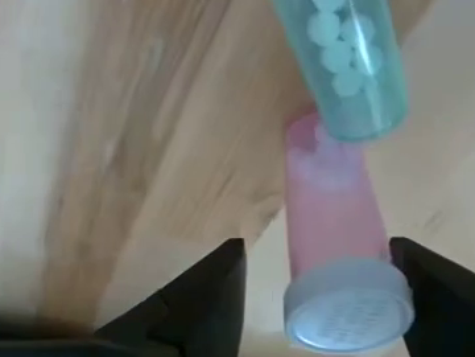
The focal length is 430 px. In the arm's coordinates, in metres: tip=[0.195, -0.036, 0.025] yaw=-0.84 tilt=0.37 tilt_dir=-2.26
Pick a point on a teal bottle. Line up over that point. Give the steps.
Teal bottle: at (329, 33)
Spot straight below the gripper: (316, 258)
Offset right in the image ≈ 0.001 m
Offset up in the image ≈ 0.052 m
Image right, in the arm's axes = (cos(yaw), sin(yaw)) = (cos(-0.84), sin(-0.84)) = (0.667, -0.745)
Image up, in the arm's axes = (-sin(yaw), cos(yaw)) = (0.745, 0.667)
Move = offset right × image right + offset up × image up = 0.001 × (0.667, -0.745) + 0.052 × (0.745, 0.667) = (0.039, 0.034) m
New position = tip + move = (0.195, -0.036) + (0.039, 0.034) = (0.234, -0.002) m
Distance to move = √(0.039² + 0.034²) = 0.052 m
Lined up before the move (within 0.02 m)? 0.052 ≥ 0.02, so no
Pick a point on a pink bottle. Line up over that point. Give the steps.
Pink bottle: at (333, 228)
Spot straight below the gripper: (316, 258)
Offset right in the image ≈ 0.002 m
Offset up in the image ≈ 0.019 m
Image right, in the arm's axes = (cos(yaw), sin(yaw)) = (cos(-0.84), sin(-0.84)) = (0.667, -0.745)
Image up, in the arm's axes = (-sin(yaw), cos(yaw)) = (0.745, 0.667)
Move = offset right × image right + offset up × image up = 0.002 × (0.667, -0.745) + 0.019 × (0.745, 0.667) = (0.015, 0.011) m
New position = tip + move = (0.195, -0.036) + (0.015, 0.011) = (0.210, -0.025) m
Distance to move = √(0.015² + 0.011²) = 0.019 m
Lined up before the move (within 0.02 m)? 0.019 < 0.02, so yes
